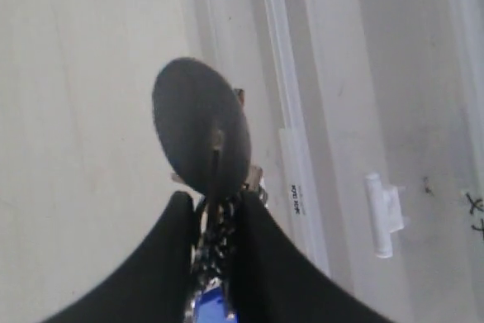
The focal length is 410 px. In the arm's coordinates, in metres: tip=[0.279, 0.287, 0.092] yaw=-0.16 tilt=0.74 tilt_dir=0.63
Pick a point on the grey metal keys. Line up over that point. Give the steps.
Grey metal keys: pixel (201, 139)
Going straight down, the gripper lands at: (106, 198)
Error right in the picture ≈ -0.013 m (measured parallel to the ground, though from here the point appears right of the landing spot)
Error up in the picture ≈ 0.022 m
Picture right, in the arm's axes = (cos(yaw), sin(yaw)) = (cos(-0.16), sin(-0.16)) = (0.987, -0.159)
Picture up, in the arm's axes = (-sin(yaw), cos(yaw)) = (0.159, 0.987)
Move = error right × picture right + error up × picture up = -0.013 × (0.987, -0.159) + 0.022 × (0.159, 0.987) = (-0.009, 0.024) m
Goal = tip + move = (0.279, 0.287) + (-0.009, 0.024) = (0.270, 0.311) m
Length of the move = √((-0.009)² + 0.024²) = 0.026 m
Lined up before moving (within 0.02 m)? 0.026 ≥ 0.02, so no
